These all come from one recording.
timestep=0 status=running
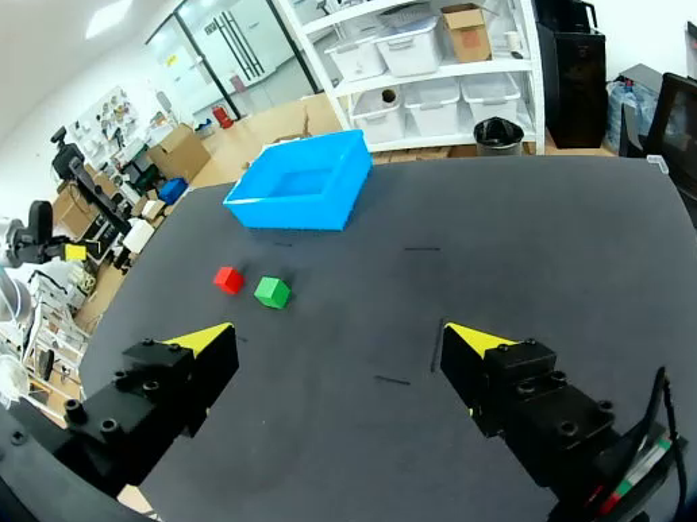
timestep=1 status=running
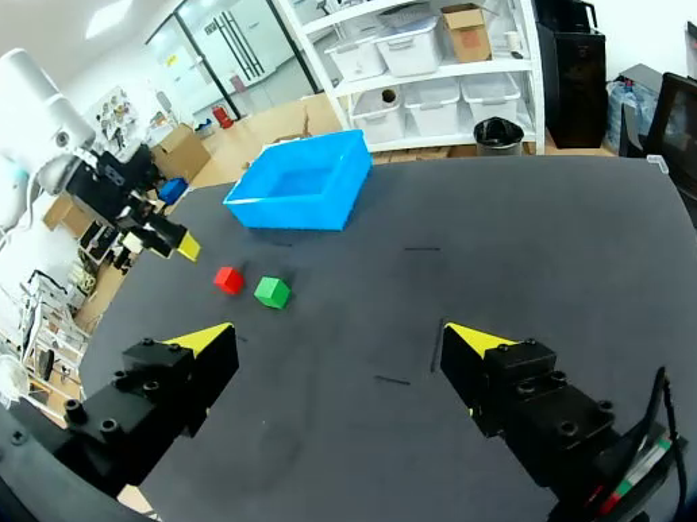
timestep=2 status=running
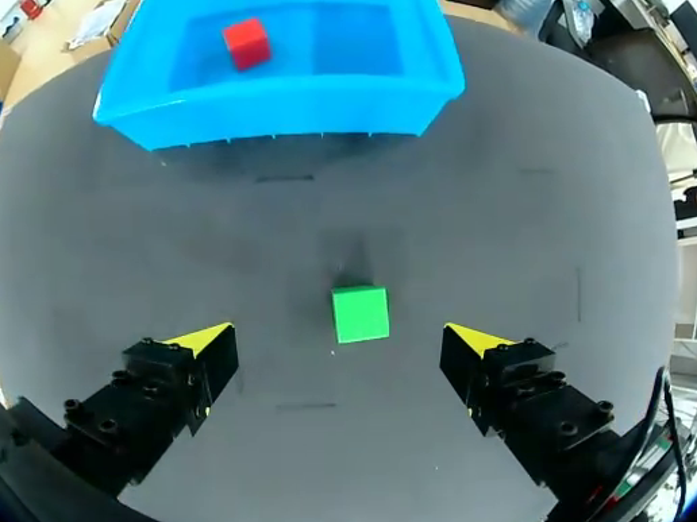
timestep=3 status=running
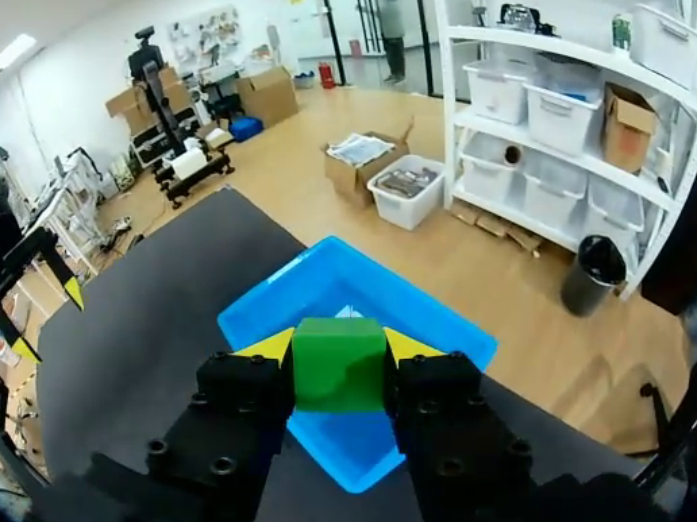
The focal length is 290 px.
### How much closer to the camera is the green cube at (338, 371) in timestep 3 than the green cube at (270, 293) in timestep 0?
0.254 meters

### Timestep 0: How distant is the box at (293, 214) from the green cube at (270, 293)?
0.130 meters

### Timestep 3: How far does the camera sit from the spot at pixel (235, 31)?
2.797 meters

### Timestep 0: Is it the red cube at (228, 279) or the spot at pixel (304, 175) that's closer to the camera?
the red cube at (228, 279)

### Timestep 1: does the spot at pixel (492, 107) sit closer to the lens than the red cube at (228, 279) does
no

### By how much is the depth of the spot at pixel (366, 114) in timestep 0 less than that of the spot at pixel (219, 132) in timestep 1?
2.241 meters

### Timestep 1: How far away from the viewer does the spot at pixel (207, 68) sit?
3.030 meters

